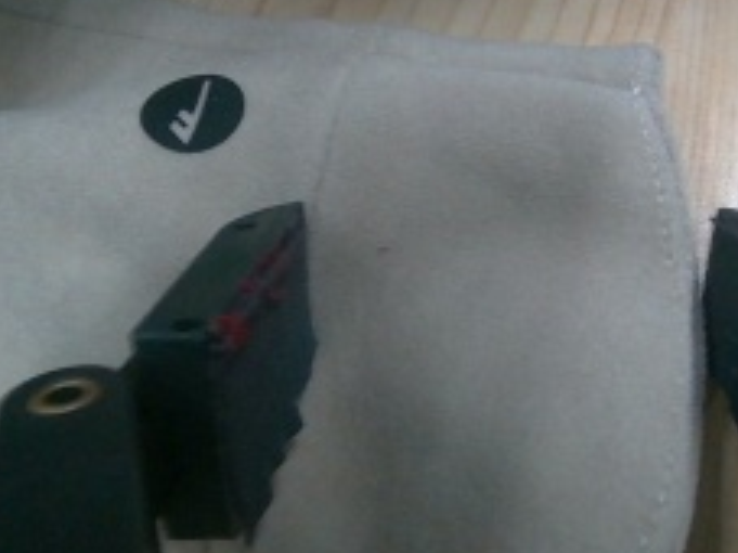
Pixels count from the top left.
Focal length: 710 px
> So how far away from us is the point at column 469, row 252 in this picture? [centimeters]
Estimated at 9.8 centimeters.
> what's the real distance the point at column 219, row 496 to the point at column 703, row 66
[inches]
Around 4.2 inches, point to point.
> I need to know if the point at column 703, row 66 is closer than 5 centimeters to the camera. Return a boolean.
False
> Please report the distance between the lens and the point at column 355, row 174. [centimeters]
Depth: 10.3 centimeters.
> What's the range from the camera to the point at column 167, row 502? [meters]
0.069 meters from the camera.
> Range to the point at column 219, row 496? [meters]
It's 0.069 meters away.
